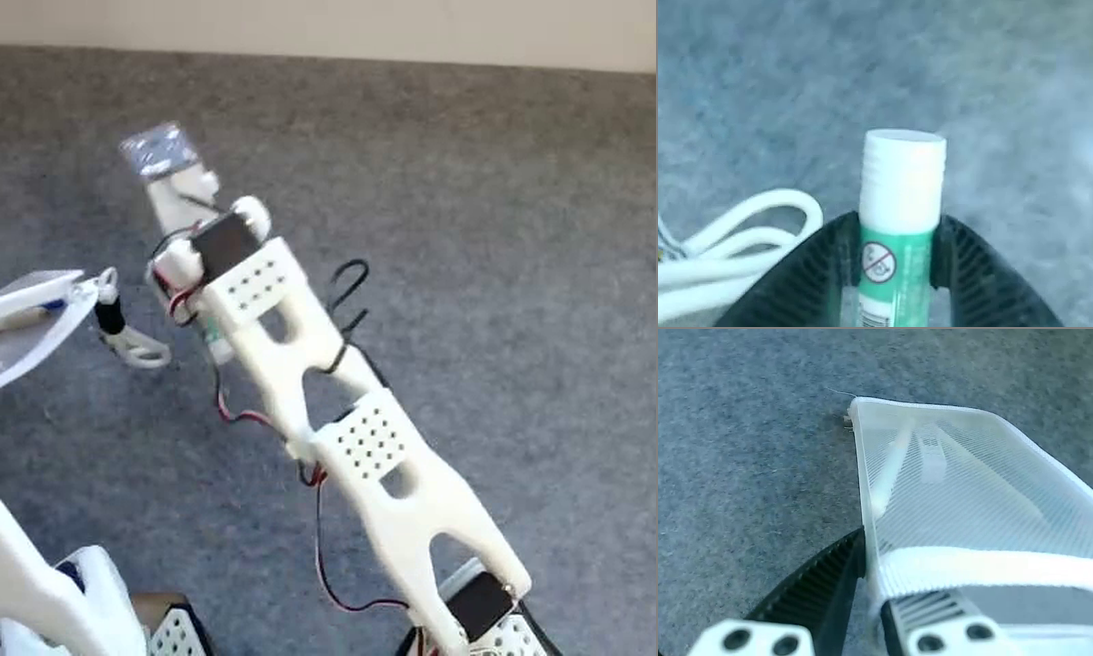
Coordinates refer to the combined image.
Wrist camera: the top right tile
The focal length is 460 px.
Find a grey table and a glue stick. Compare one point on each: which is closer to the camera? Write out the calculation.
Grey table: at (1071, 45), depth ≈ 17.4 cm
Glue stick: at (902, 185), depth ≈ 11.6 cm
Compare the depths: 11.6 < 17.4
Closer to the camera: glue stick
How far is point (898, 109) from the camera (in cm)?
18.1
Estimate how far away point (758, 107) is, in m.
0.184
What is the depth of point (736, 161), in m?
0.187
